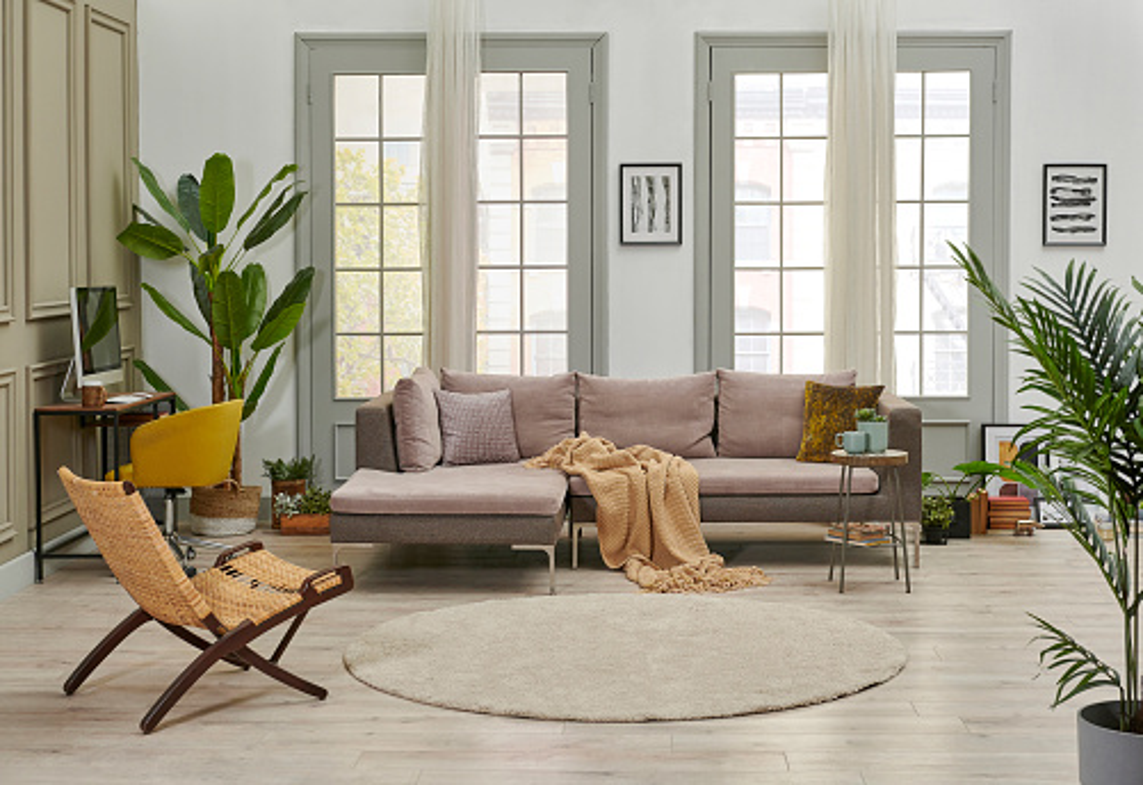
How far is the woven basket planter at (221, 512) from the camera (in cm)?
790.2
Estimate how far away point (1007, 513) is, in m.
7.98
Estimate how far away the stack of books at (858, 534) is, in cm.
682.8
